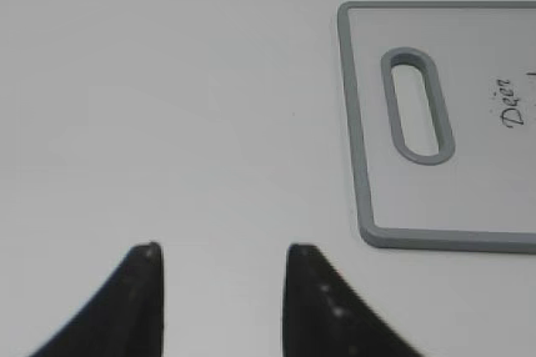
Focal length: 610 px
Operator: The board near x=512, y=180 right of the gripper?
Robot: Yes.
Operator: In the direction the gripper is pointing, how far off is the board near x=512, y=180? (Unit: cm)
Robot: 25.5
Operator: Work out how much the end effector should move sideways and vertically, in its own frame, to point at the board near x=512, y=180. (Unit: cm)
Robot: right: 18.7, down: 9.6
